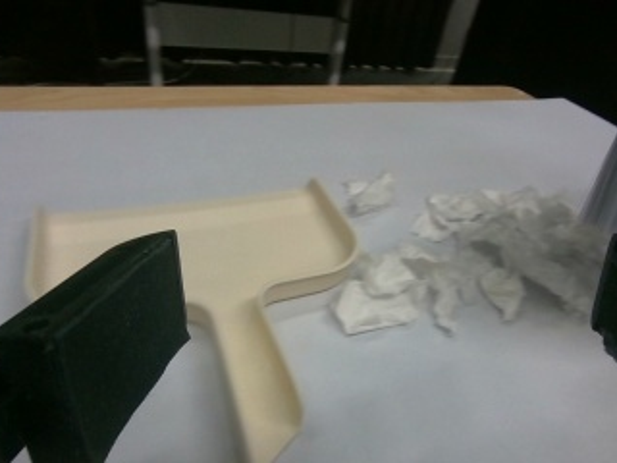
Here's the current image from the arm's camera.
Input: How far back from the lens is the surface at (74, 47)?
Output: 155.4 cm
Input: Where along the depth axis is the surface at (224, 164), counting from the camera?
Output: 33.7 cm
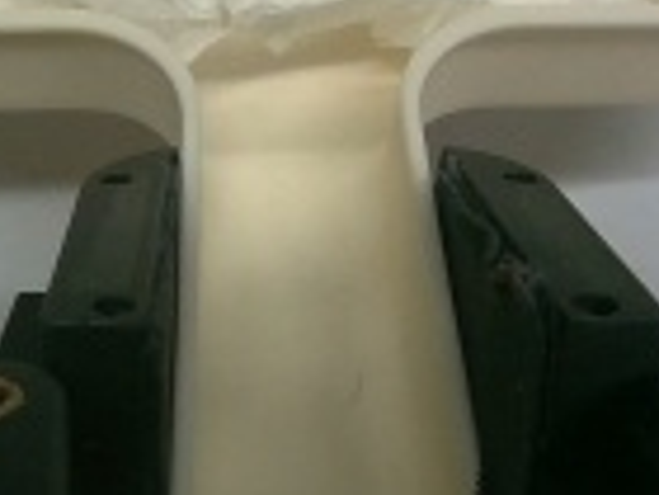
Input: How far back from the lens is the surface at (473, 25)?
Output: 10.9 cm
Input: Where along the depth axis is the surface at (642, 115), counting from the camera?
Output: 18.1 cm
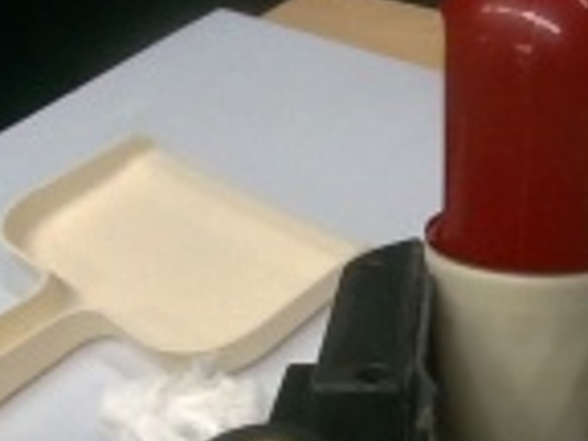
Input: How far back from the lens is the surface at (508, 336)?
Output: 8.9 cm
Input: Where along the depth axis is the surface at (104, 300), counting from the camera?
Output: 41.5 cm
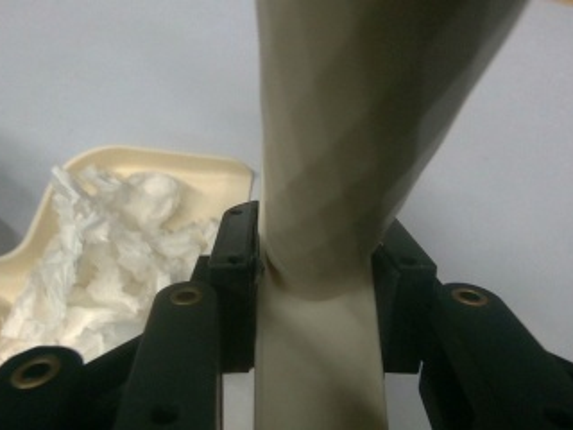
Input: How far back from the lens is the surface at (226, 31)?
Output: 28.6 cm
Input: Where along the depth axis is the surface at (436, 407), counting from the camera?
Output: 7.1 cm
